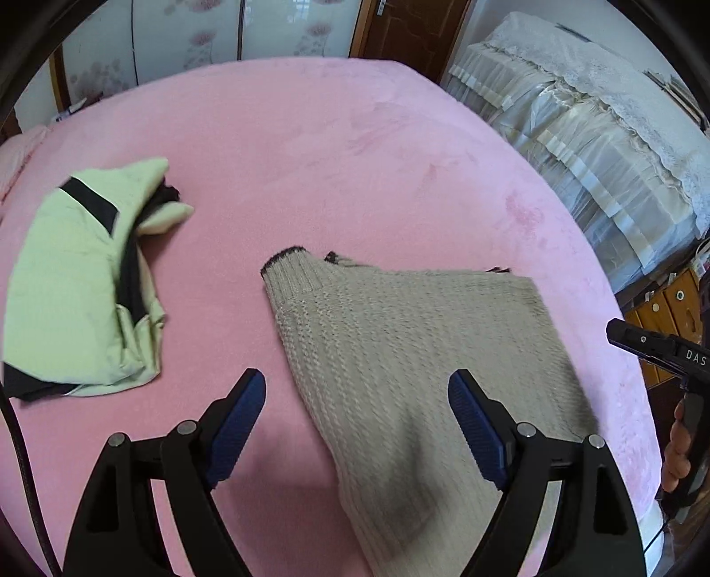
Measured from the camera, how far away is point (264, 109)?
0.45 metres

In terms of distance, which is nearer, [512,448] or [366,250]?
[512,448]

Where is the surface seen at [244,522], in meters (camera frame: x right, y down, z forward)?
(-0.083, 0.170, 0.146)

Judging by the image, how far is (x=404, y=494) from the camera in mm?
139

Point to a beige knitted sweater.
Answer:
(400, 333)

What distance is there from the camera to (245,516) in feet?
0.49

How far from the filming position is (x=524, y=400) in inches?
7.46

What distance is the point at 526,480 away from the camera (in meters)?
0.05

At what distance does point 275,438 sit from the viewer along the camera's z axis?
18.7 centimetres

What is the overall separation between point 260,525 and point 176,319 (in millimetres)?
197

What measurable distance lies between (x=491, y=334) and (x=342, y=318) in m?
0.13

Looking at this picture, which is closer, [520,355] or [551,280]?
[520,355]

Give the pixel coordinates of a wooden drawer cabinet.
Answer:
(670,302)

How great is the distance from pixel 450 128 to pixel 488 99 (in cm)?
88.3

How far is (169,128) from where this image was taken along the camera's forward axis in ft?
1.30

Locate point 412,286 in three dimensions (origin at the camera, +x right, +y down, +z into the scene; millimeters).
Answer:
(52, -12, 236)

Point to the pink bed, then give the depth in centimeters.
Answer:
[311,147], 39.0 centimeters

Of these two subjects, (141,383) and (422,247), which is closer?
(141,383)

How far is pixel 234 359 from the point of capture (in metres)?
0.21

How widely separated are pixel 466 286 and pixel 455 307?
3.1cm
